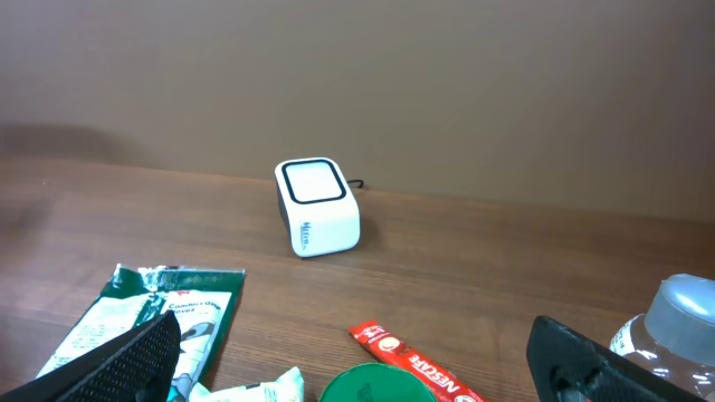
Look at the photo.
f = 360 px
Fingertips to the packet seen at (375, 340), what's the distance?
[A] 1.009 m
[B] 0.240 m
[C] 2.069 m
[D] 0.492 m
B
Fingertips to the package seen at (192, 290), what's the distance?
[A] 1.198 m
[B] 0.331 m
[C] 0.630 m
B
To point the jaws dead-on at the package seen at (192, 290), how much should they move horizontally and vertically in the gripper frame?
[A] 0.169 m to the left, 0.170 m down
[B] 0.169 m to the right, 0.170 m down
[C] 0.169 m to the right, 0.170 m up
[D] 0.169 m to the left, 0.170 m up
A
